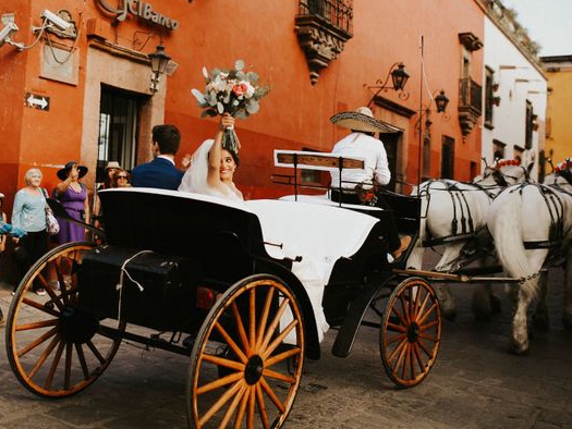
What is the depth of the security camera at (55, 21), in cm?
761.3
